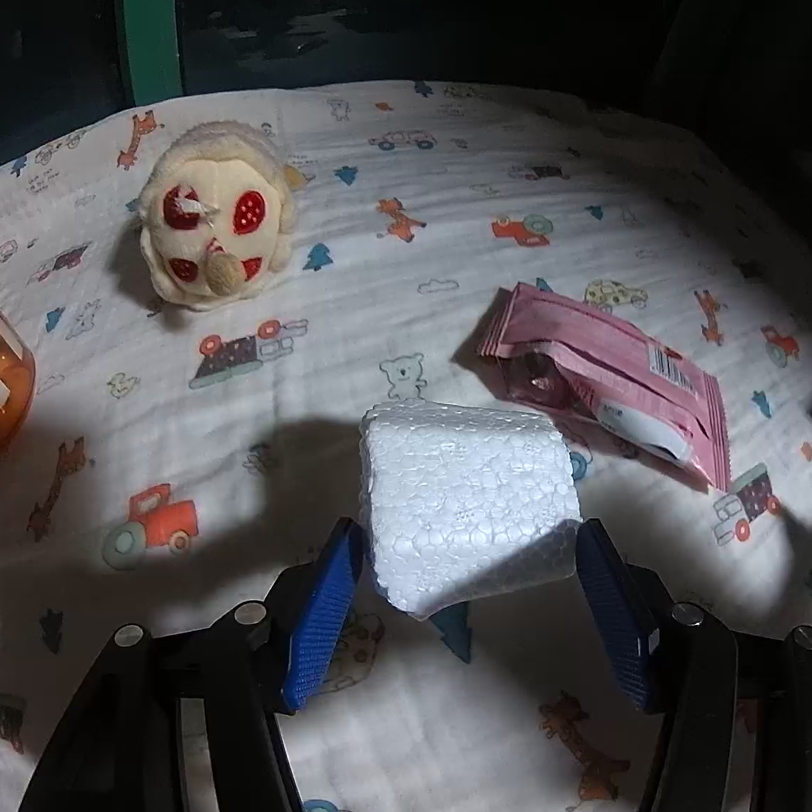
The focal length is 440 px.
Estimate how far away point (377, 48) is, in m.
0.286
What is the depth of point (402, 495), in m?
0.108
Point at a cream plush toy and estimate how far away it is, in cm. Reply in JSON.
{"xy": [215, 203], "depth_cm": 14.0}
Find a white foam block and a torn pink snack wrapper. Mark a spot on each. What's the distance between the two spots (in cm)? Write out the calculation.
White foam block: pixel (468, 493), depth ≈ 11.3 cm
Torn pink snack wrapper: pixel (568, 358), depth ≈ 17.6 cm
Offset across the image ≈ 5.9 cm
Depth offset = 17.6 - 11.3 = 6.3 cm
Total distance = √(offset across the image² + depth offset²) = √(5.9² + 6.3²) = 8.6 cm
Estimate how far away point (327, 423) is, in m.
0.170
